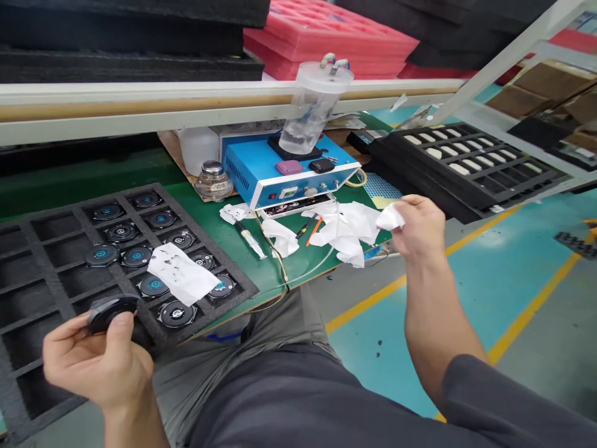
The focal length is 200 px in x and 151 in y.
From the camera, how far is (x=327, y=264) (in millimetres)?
430

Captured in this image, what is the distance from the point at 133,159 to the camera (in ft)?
1.482

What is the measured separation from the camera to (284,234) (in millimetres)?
423

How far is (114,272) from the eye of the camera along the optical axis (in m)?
0.260

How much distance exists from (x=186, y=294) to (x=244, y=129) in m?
0.464

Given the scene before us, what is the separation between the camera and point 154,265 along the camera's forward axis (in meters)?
0.283

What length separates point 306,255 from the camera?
1.444ft

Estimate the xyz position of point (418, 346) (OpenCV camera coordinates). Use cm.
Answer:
(18.1, 25.1, 34.5)

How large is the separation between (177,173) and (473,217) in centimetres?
69.6

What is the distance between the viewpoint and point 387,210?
1.225 ft

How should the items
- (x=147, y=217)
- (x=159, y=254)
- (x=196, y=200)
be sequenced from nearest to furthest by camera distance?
(x=159, y=254) → (x=147, y=217) → (x=196, y=200)

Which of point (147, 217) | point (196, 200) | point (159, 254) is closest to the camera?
point (159, 254)

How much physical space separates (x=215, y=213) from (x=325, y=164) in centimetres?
26.4

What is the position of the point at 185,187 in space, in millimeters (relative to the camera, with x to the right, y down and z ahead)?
(-266, -116, 437)

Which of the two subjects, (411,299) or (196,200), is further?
(196,200)

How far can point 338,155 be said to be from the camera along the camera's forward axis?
1.514ft

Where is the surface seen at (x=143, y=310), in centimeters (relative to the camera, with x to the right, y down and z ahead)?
(-22.0, 16.4, 24.7)

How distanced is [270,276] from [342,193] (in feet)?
1.252

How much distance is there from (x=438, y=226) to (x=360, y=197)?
0.294 meters

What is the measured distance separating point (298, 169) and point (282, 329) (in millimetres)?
497

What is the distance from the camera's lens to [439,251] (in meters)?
0.342

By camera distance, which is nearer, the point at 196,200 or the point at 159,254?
the point at 159,254
